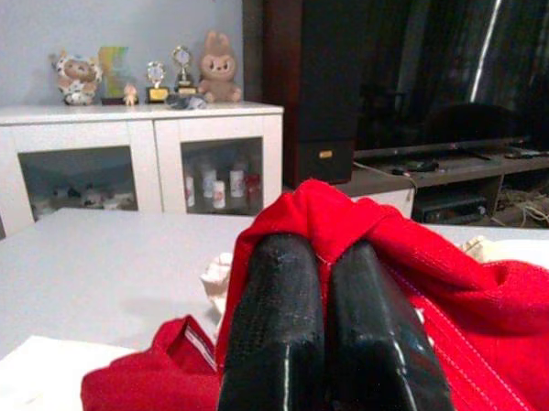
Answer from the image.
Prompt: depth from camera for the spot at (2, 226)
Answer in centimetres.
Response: about 91.9 centimetres

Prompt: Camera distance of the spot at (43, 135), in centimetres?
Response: about 89.6 centimetres

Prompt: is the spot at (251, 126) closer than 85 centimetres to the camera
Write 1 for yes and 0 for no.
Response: 0

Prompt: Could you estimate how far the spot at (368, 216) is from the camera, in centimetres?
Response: about 8.7 centimetres

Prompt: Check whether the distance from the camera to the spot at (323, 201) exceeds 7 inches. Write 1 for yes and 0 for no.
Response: 0

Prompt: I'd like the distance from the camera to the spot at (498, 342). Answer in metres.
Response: about 0.094 metres

